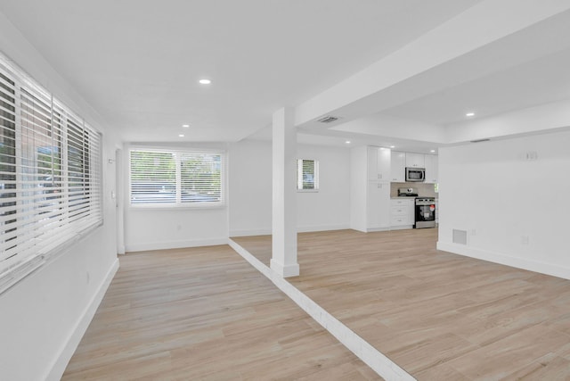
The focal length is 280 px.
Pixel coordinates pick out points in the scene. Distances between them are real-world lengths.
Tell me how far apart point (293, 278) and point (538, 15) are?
10.7 feet

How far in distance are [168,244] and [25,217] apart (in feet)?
14.9

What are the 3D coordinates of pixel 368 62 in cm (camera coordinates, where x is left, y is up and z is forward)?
(-67, 104, 229)

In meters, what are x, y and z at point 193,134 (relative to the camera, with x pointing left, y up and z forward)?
(1.73, 1.07, 5.36)

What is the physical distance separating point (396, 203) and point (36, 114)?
7.75 metres

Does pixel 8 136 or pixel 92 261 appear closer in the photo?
pixel 8 136

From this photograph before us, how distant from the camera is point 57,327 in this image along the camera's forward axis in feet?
7.01

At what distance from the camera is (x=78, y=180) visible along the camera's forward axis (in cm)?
298

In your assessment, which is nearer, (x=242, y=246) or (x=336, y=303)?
(x=336, y=303)

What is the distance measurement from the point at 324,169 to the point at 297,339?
5.46 metres

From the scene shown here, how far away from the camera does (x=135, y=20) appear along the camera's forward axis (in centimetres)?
164

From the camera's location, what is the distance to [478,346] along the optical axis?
2.20 metres

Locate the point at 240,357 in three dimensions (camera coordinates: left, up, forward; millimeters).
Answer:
(366, -1382, 2344)

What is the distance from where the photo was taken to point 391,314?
8.91 ft

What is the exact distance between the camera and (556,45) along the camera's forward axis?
5.23ft

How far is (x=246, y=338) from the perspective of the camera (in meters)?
2.63

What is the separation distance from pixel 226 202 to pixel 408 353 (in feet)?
17.0

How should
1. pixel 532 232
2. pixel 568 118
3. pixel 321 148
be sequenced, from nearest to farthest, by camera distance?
pixel 568 118
pixel 532 232
pixel 321 148

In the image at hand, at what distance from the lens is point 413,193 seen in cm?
860

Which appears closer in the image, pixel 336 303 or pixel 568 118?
pixel 336 303

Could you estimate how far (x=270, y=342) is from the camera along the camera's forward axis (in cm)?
256

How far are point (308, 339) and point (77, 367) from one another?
188 cm

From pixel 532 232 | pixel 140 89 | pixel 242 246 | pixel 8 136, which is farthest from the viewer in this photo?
pixel 242 246
